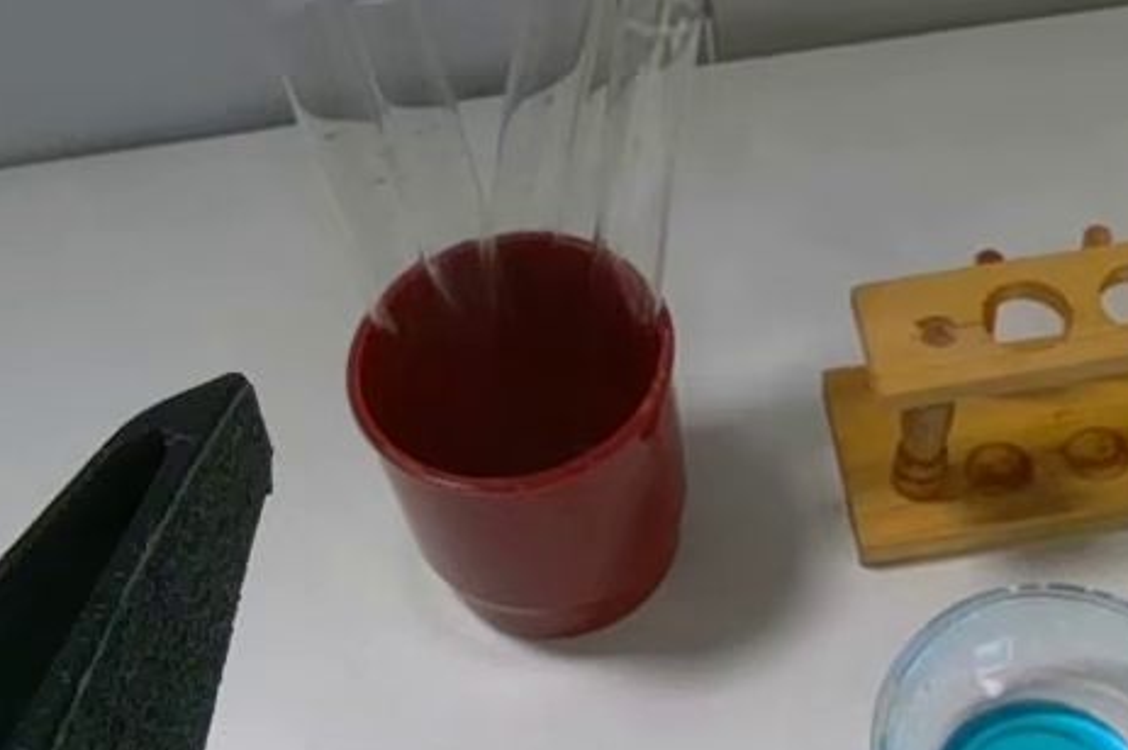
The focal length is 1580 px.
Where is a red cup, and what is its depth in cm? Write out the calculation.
Position in the image: (517, 390)
Opposite edges: (453, 250), (633, 609)
Apparent size = √((633 − 453)² + (609 − 250)²) = 402 px
Physical size ≈ 11.1 cm
Distance from the camera = focal length × physical size / apparent size = 1580 × 11.1 / 402 = 43.6 cm
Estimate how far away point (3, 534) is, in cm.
48.7
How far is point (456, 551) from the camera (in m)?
0.406
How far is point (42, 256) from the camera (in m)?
0.551
